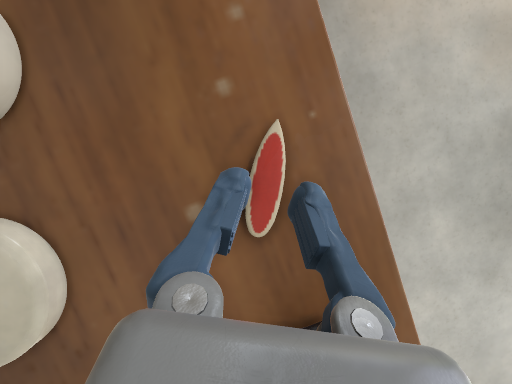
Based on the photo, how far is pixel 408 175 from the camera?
1.019 meters

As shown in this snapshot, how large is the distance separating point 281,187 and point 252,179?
0.022 meters

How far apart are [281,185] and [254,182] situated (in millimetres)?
20

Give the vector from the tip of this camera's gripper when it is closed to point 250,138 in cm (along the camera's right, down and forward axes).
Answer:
(-1.1, -3.9, 4.3)

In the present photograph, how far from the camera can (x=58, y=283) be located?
0.519 ft

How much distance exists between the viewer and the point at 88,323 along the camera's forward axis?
170 mm

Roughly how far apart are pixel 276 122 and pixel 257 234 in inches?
3.21

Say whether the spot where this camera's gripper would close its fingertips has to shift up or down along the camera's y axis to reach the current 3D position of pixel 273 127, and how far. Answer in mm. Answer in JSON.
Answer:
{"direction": "up", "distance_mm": 46}

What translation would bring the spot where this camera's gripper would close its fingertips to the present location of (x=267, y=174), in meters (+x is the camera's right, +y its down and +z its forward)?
(0.001, -0.013, 0.042)

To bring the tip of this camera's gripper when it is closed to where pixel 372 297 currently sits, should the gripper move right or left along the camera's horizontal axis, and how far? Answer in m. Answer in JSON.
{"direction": "right", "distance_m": 0.031}

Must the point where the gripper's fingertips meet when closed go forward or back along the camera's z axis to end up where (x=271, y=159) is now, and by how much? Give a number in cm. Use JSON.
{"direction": "forward", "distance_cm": 4.1}

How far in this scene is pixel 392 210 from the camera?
1028 mm

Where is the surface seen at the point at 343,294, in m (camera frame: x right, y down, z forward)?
(0.029, 0.034, 0.077)

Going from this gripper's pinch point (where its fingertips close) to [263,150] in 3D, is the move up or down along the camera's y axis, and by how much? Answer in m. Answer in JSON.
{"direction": "up", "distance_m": 0.030}

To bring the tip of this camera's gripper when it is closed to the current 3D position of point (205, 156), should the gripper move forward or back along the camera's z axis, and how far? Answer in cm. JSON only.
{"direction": "forward", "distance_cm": 4.2}

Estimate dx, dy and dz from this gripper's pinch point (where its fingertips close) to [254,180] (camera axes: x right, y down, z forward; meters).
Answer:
(-0.009, -0.009, 0.042)

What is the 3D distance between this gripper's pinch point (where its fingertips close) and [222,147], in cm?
6.2

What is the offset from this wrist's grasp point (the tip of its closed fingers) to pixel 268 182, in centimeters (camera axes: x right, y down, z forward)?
(0.1, -0.7, 4.3)

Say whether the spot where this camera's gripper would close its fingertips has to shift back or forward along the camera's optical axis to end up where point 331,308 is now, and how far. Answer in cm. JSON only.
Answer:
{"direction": "back", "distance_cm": 4.9}

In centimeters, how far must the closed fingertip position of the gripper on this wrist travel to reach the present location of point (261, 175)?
4.4
